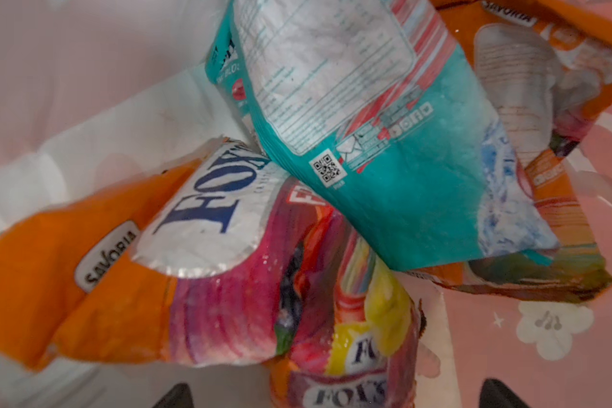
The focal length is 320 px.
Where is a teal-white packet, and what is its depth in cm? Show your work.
Pixel: (361, 91)
Edges: (271, 158), (450, 34)
Apparent span = √((450 − 271)² + (158 − 34)²) = 218 px
Physical span ≈ 6.8 cm
Distance from the camera = focal length × physical span / apparent span = 320 × 6.8 / 218 = 10.0 cm
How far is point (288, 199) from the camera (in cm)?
10.2
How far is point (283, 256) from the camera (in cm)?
9.3
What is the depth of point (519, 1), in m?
0.113
